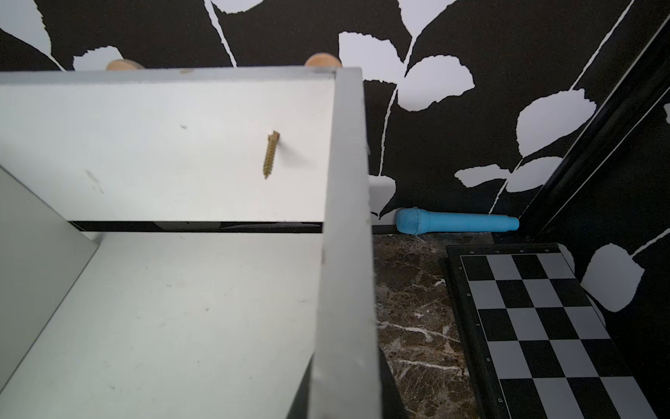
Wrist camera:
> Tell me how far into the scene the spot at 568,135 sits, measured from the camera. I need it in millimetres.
about 361 millimetres
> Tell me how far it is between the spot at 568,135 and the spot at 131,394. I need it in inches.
about 20.9 inches
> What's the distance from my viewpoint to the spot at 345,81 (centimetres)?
about 10.9 centimetres
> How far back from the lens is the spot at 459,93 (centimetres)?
about 32.3 centimetres
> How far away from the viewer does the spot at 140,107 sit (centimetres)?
about 11.6 centimetres
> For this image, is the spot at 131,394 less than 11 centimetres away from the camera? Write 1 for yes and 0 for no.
0
